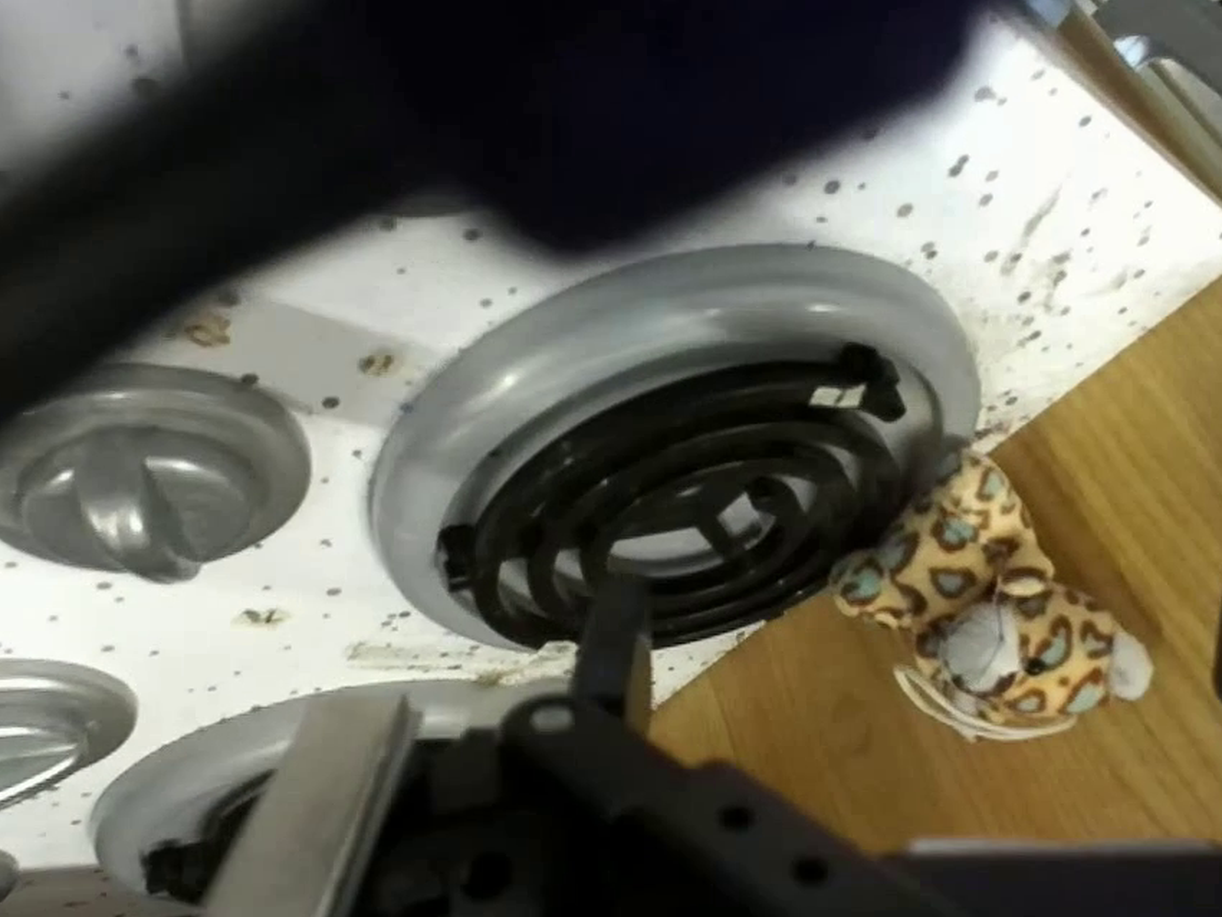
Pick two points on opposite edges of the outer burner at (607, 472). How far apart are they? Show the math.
Physical size ≈ 11.8 cm
Endpoints: (380, 550), (968, 349)
Apparent size = √((968 - 380)² + (550 - 349)²) = 621 px
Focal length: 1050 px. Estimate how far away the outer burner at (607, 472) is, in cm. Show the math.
Distance = focal length · physical size / apparent size = 1050 · 11.8 / 621 = 20.0 cm
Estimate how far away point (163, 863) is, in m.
0.272
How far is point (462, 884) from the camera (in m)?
0.113
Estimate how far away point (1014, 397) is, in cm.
24.3
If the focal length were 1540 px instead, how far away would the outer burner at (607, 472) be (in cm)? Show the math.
Distance = focal length · physical size / apparent size = 1540 · 11.8 / 621 = 29.3 cm
